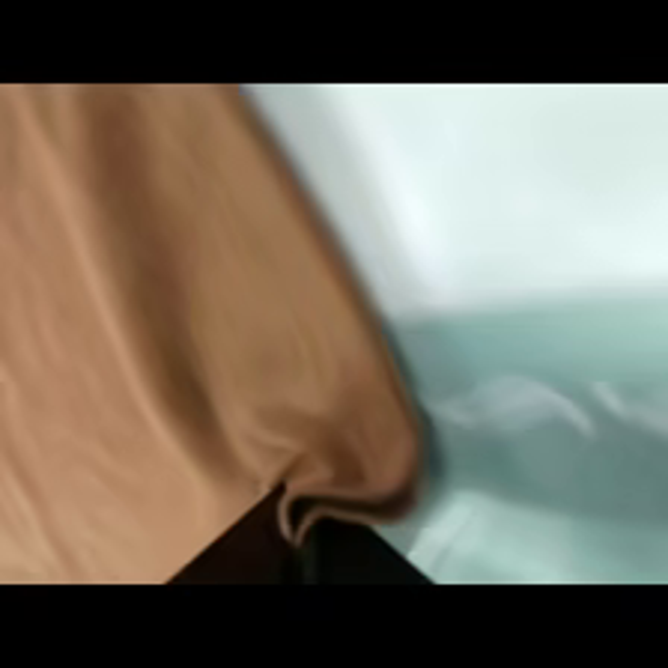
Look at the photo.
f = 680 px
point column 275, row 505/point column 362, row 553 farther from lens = point column 275, row 505
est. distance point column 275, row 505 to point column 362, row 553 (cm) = 4
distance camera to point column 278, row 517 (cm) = 17
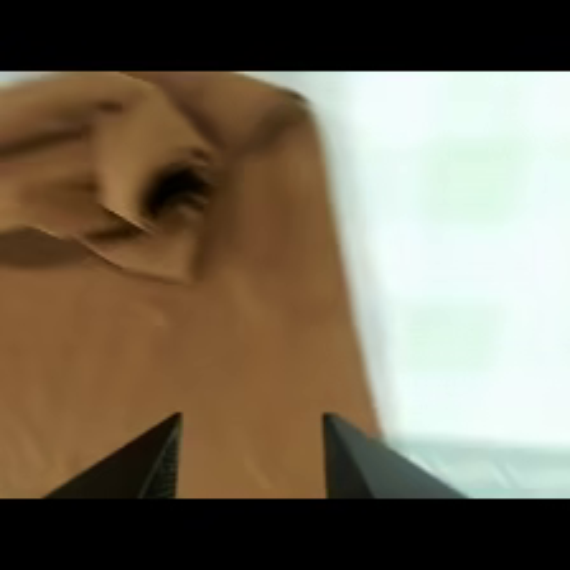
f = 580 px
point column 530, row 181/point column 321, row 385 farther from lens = point column 321, row 385
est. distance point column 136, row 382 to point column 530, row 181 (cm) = 24
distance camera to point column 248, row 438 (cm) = 35
